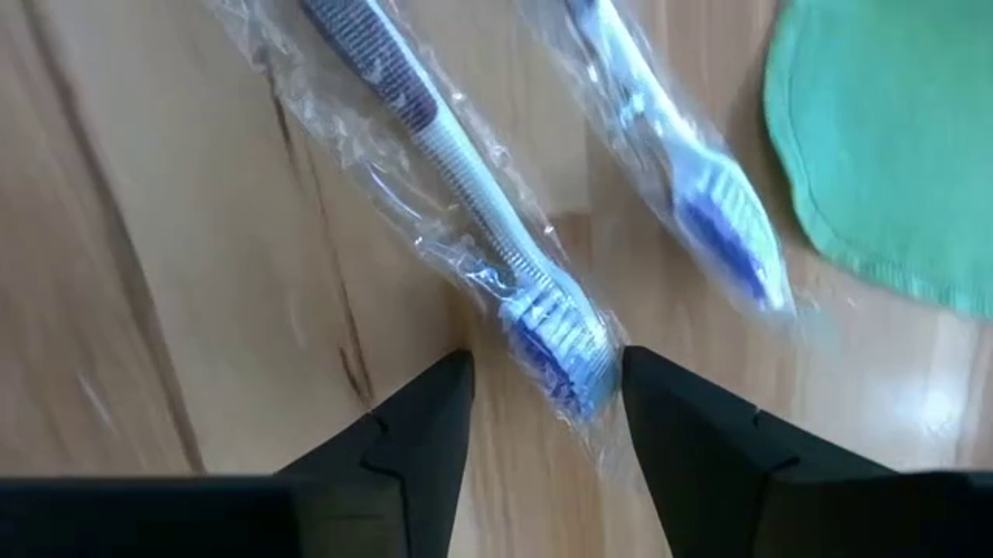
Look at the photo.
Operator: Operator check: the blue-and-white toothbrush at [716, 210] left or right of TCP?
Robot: right
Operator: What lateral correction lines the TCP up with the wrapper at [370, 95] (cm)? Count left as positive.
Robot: +3.2
